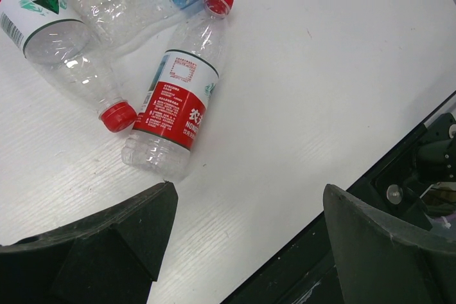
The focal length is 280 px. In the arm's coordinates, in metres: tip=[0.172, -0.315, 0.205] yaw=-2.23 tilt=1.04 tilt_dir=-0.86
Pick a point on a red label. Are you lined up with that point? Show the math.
Red label: at (171, 118)
Spot straight below the gripper: (205, 189)
Error right in the image ≈ -0.043 m
Error up in the image ≈ 0.068 m
Image right, in the arm's axes = (cos(yaw), sin(yaw)) = (cos(-2.23), sin(-2.23)) = (-0.612, -0.790)
Image up, in the arm's axes = (-sin(yaw), cos(yaw)) = (0.790, -0.612)
Move = error right × image right + error up × image up = -0.043 × (-0.612, -0.790) + 0.068 × (0.790, -0.612) = (0.080, -0.008) m
Goal = tip + move = (0.172, -0.315) + (0.080, -0.008) = (0.252, -0.323) m
Length of the move = √(0.080² + (-0.008)²) = 0.080 m
Lined up (within 0.02 m)? 0.080 ≥ 0.02, so no
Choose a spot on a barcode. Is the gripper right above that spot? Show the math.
Barcode: at (8, 27)
Spot straight below the gripper: (205, 189)
Error right in the image ≈ -0.184 m
Error up in the image ≈ 0.143 m
Image right, in the arm's axes = (cos(yaw), sin(yaw)) = (cos(-2.23), sin(-2.23)) = (-0.612, -0.790)
Image up, in the arm's axes = (-sin(yaw), cos(yaw)) = (0.790, -0.612)
Move = error right × image right + error up × image up = -0.184 × (-0.612, -0.790) + 0.143 × (0.790, -0.612) = (0.226, 0.058) m
Goal = tip + move = (0.172, -0.315) + (0.226, 0.058) = (0.398, -0.257) m
Length of the move = √(0.226² + 0.058²) = 0.233 m
Lined up (within 0.02 m)? 0.233 ≥ 0.02, so no
